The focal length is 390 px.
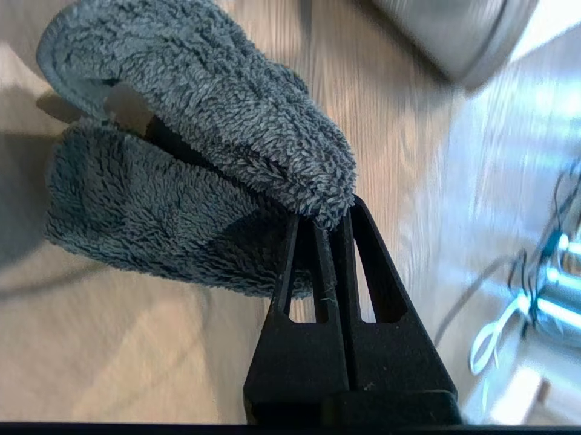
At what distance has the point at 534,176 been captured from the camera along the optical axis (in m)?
0.890

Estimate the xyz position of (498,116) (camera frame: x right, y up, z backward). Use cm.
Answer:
(33.8, 16.3, -63.7)

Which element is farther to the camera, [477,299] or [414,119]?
[477,299]

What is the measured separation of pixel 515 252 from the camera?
38.46 inches

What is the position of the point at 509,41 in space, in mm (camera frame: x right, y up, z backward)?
(191, 154, -342)

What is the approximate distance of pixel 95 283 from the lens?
280 millimetres

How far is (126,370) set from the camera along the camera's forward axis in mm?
323

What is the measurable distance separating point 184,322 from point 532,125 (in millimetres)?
761

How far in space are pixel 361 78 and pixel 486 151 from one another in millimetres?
377

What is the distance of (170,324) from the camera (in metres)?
0.341

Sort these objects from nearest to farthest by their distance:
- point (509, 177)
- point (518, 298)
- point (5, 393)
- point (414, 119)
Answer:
1. point (5, 393)
2. point (414, 119)
3. point (509, 177)
4. point (518, 298)

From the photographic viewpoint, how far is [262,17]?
0.910ft

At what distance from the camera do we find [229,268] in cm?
15.0

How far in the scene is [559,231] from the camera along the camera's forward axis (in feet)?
4.089

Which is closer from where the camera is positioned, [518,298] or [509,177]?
[509,177]

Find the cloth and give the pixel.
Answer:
[230,117]

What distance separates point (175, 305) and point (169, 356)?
0.051m

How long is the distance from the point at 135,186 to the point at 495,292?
3.256 feet
